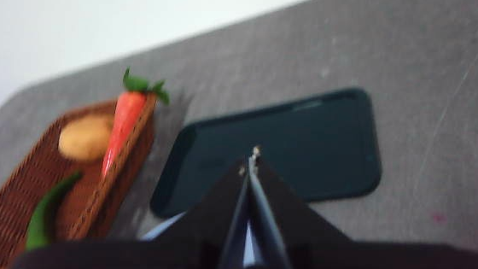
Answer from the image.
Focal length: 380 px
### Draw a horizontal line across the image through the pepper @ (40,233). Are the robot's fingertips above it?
Yes.

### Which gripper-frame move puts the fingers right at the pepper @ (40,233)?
About 24.8 centimeters to the left, 25.0 centimeters down and 26.3 centimeters forward.

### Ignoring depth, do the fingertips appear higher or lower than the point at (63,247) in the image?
In the image, the fingertips appear higher than the point at (63,247).

